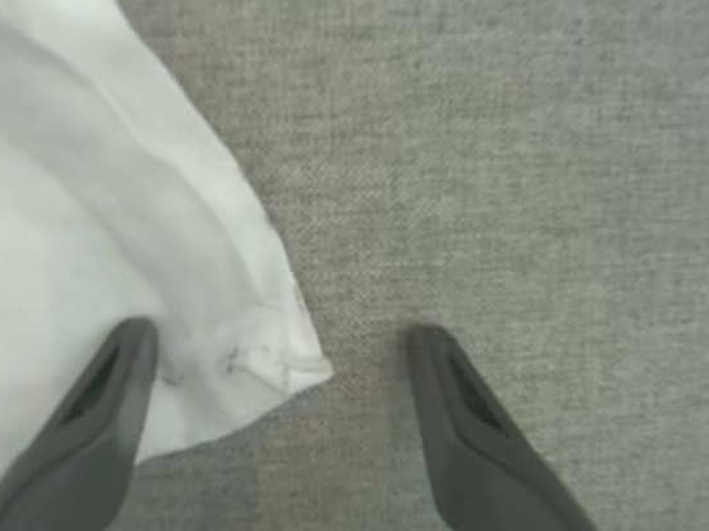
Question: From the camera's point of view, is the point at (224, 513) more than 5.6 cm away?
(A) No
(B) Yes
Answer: (B)

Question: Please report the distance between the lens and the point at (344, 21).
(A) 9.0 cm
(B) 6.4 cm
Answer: (A)

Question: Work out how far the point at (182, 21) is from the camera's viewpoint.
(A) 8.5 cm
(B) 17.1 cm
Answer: (A)

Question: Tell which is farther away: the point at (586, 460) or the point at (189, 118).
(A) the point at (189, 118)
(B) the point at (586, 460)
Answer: (B)

